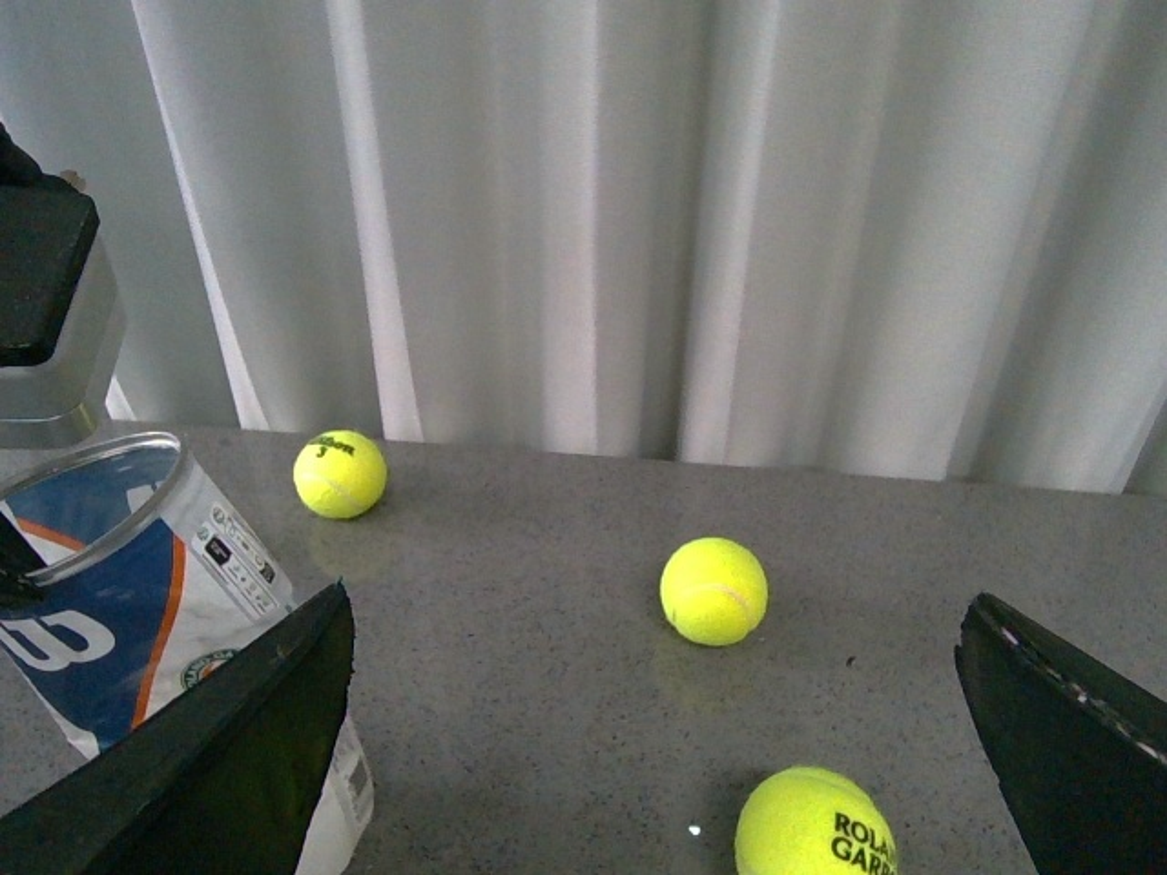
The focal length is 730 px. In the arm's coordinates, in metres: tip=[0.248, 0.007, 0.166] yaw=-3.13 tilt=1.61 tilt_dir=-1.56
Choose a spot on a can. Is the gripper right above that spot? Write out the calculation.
Can: at (137, 584)
Where the gripper would land: below the image
Offset right in the image ≈ -0.139 m
Offset up in the image ≈ 0.088 m
Image right, in the arm's axes = (cos(yaw), sin(yaw)) = (cos(-3.13), sin(-3.13)) = (-1.000, -0.012)
Image up, in the arm's axes = (-sin(yaw), cos(yaw)) = (0.012, -1.000)
Move = offset right × image right + offset up × image up = -0.139 × (-1.000, -0.012) + 0.088 × (0.012, -1.000) = (0.140, -0.086) m
New position = tip + move = (0.248, 0.007) + (0.140, -0.086) = (0.388, -0.079) m
Distance to move = √(0.140² + (-0.086)²) = 0.164 m
Lined up (within 0.02 m)? 0.164 ≥ 0.02, so no
